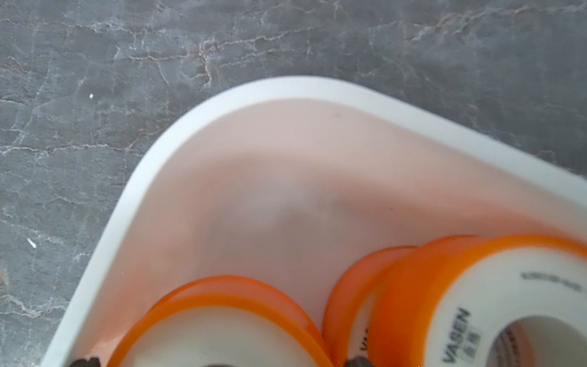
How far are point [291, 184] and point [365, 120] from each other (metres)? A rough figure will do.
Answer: About 0.06 m
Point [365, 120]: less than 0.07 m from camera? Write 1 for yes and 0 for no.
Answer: 0
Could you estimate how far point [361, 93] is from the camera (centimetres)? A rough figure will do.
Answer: About 9 cm
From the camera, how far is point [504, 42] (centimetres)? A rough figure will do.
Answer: About 17 cm
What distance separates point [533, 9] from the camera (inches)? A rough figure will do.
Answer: About 7 in
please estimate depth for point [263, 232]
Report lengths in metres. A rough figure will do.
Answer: About 0.15 m
